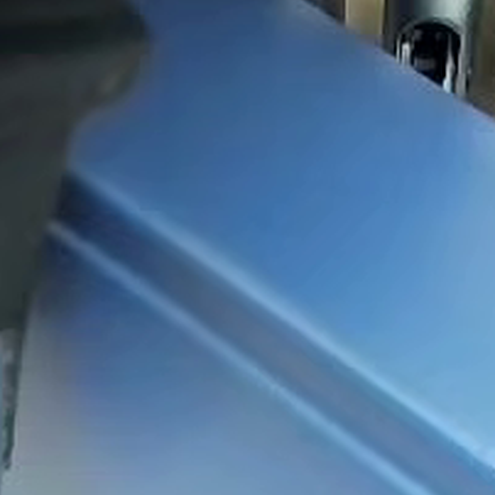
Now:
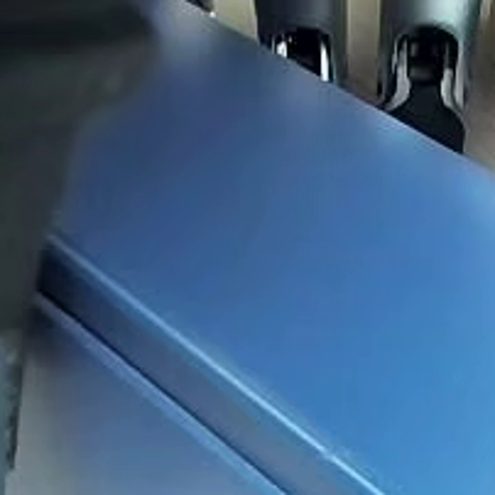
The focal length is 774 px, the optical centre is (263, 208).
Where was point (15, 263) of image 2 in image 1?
on the gripper
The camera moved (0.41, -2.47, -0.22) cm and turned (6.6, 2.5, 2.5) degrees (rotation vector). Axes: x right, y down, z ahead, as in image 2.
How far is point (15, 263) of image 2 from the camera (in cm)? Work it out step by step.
Match in image 1: it moves with the camera, so can't triangulate
Depth: about 6.8 cm
